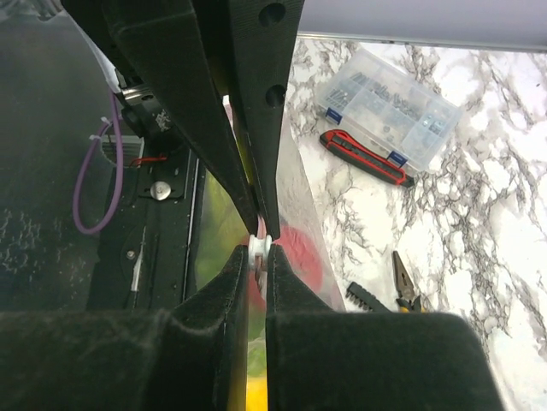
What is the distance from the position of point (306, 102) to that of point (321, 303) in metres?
0.54

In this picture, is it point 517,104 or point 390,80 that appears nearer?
point 390,80

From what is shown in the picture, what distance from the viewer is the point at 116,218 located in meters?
0.48

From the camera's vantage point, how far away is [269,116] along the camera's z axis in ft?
0.41

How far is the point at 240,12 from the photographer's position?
0.09 meters

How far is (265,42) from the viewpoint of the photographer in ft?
0.32

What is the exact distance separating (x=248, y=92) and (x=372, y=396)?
102mm

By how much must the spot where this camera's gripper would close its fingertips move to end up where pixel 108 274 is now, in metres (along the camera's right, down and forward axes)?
(-0.223, 0.072, 0.308)

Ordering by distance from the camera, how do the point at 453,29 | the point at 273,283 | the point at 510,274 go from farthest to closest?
the point at 453,29 → the point at 510,274 → the point at 273,283

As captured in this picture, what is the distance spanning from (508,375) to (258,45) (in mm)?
536

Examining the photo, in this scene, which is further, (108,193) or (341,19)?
(341,19)

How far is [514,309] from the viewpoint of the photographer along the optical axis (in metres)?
0.47

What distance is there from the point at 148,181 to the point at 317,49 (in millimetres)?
386

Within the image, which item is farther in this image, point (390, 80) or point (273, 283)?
point (390, 80)

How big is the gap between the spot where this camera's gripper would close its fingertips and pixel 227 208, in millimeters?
169

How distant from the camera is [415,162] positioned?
1.630 ft

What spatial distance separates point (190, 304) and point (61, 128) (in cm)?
57.1

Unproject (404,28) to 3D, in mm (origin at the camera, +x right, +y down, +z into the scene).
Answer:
(258, -357, 665)

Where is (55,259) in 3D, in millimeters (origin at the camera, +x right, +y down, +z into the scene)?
(-306, 71, 460)

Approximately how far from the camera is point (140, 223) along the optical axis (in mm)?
483

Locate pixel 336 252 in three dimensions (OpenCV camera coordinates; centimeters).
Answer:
(8.7, 6.5, 48.5)

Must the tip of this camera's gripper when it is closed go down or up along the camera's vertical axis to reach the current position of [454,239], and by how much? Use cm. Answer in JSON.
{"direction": "down", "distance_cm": 2.8}

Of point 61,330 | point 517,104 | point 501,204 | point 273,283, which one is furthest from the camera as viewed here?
point 517,104

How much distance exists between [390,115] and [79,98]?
50.7 centimetres

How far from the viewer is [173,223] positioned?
48.8 cm

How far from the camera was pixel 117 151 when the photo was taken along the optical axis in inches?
15.72

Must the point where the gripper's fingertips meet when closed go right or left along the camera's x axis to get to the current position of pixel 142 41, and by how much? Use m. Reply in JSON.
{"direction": "left", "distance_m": 0.028}
